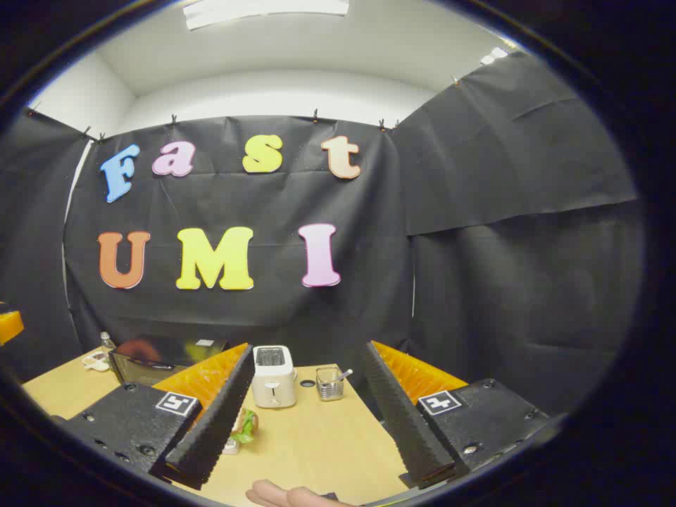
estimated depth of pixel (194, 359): 18 inches
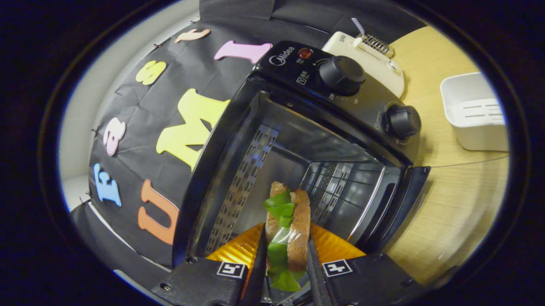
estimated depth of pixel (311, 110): 4 inches
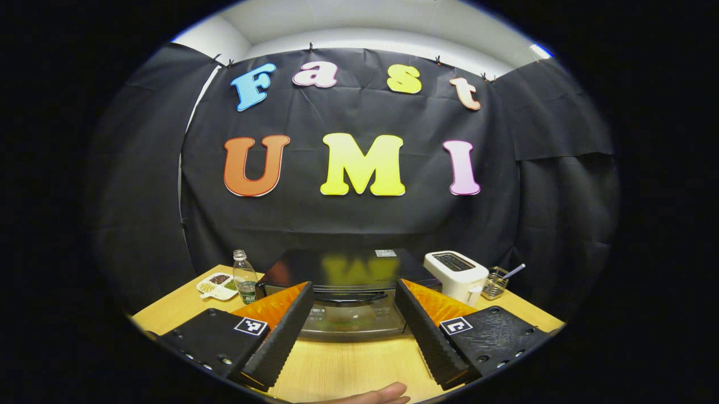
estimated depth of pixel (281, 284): 10 inches
